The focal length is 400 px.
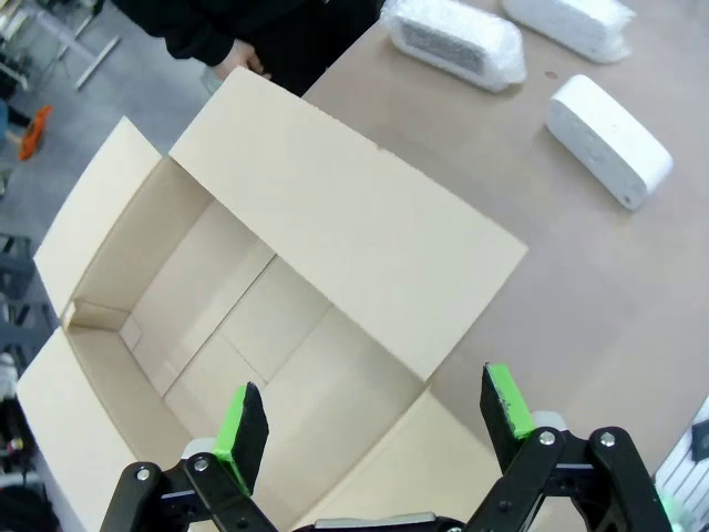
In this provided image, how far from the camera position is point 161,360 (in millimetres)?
463

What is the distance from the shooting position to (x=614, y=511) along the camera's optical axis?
66 millimetres

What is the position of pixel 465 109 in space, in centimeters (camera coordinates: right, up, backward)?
(12.7, 18.3, -41.8)

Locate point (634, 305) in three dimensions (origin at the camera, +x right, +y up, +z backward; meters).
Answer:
(0.280, -0.034, -0.330)

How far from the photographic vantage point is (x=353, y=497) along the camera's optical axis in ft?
0.886

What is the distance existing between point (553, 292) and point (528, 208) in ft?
0.288

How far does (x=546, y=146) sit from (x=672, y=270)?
0.630ft

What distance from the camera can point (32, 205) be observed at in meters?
2.066

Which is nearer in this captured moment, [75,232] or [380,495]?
[380,495]

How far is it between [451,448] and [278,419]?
0.218 metres

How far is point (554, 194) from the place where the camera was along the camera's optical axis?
0.373 metres

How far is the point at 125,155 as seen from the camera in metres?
0.410

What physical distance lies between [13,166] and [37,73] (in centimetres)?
109.9

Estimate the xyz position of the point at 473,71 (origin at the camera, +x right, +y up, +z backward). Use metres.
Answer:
(0.132, 0.219, -0.391)

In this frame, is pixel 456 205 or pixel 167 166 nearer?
pixel 456 205

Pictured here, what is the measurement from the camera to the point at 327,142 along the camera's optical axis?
326mm

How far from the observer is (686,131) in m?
0.336

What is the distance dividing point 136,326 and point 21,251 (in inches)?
92.59

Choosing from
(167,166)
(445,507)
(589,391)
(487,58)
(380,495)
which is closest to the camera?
(445,507)

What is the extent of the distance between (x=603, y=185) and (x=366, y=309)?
0.945 feet

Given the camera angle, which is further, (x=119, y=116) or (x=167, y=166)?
(x=119, y=116)

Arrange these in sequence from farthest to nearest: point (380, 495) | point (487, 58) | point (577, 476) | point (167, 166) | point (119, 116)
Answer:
point (119, 116)
point (167, 166)
point (487, 58)
point (380, 495)
point (577, 476)

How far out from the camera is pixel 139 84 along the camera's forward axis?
195.4cm
